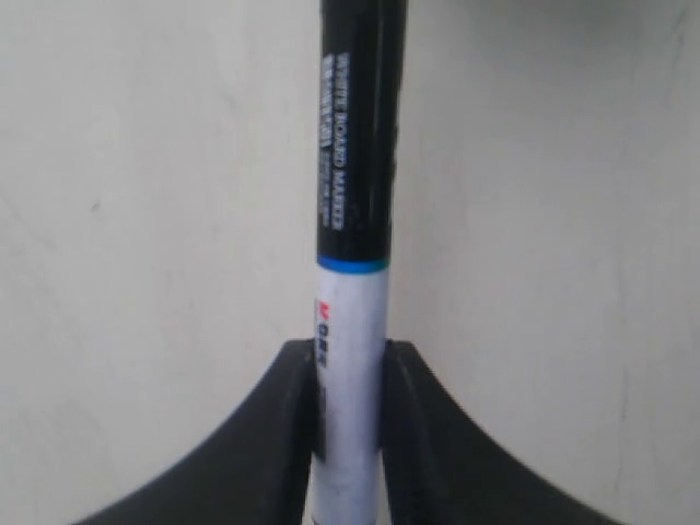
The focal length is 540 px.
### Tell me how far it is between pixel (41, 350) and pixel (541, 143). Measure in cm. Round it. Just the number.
16

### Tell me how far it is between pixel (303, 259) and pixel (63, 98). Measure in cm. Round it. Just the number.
8

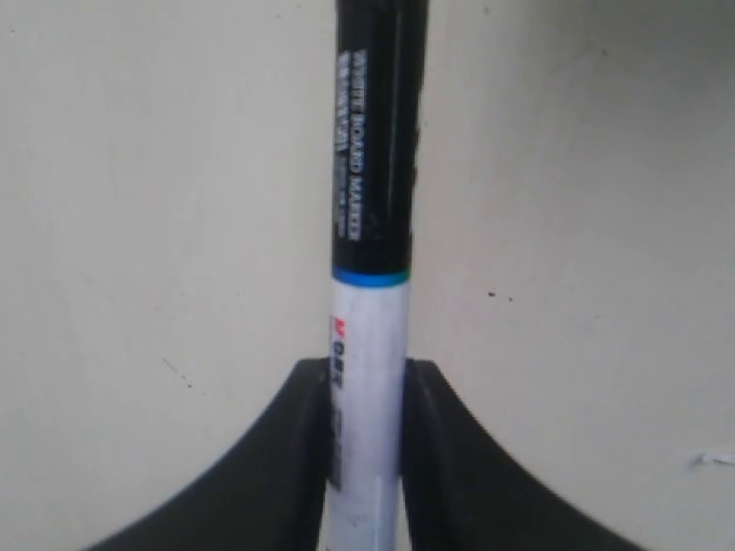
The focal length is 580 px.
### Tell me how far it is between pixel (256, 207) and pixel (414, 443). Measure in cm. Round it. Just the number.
11

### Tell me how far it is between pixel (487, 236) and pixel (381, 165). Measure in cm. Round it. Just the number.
9

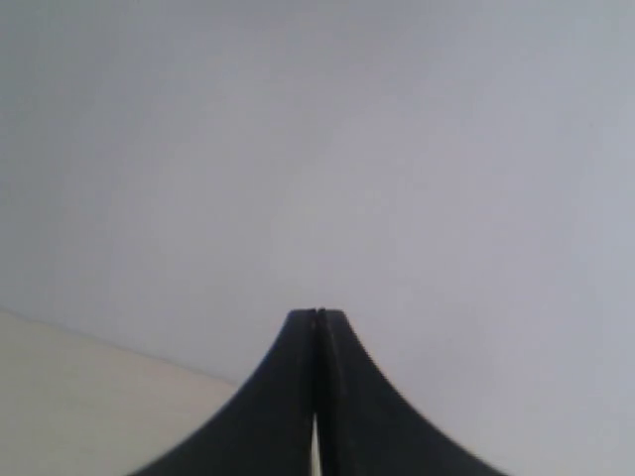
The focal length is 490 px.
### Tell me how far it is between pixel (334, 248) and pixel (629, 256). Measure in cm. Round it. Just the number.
40

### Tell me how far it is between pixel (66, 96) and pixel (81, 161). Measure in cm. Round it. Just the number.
8

